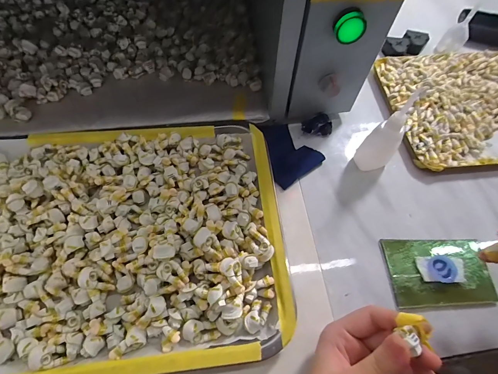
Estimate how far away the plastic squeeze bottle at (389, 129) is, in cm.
30.6
